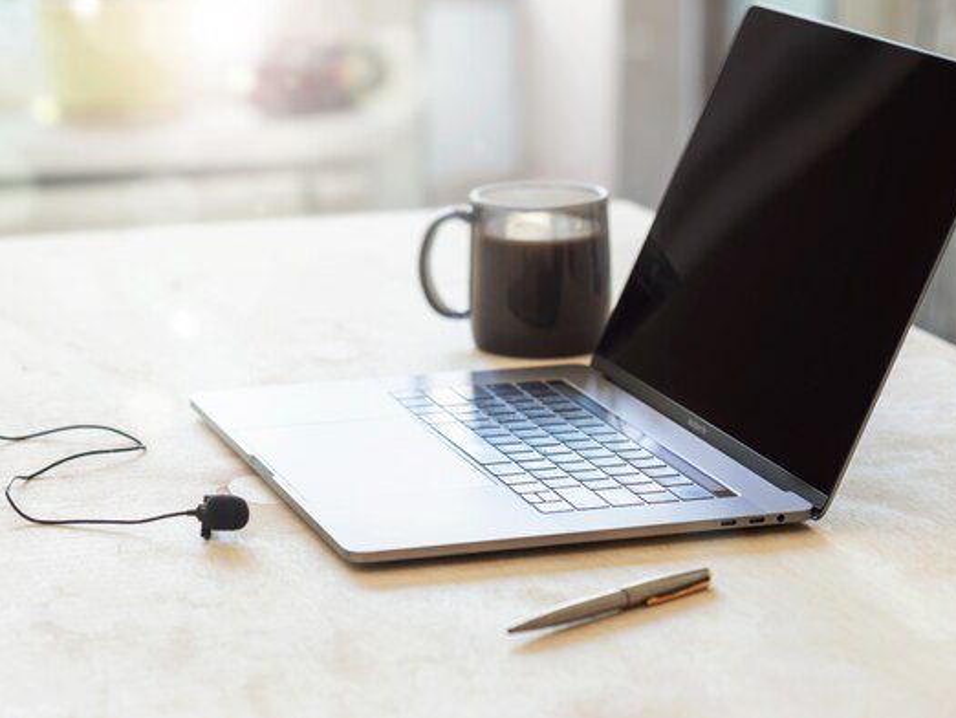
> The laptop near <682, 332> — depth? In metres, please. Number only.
1.48
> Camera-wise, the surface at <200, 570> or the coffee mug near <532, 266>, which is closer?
surface at <200, 570>
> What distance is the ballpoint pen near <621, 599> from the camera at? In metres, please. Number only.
1.22
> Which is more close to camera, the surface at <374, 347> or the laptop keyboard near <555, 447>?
laptop keyboard near <555, 447>
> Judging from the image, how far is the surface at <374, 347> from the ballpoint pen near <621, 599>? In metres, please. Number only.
0.45
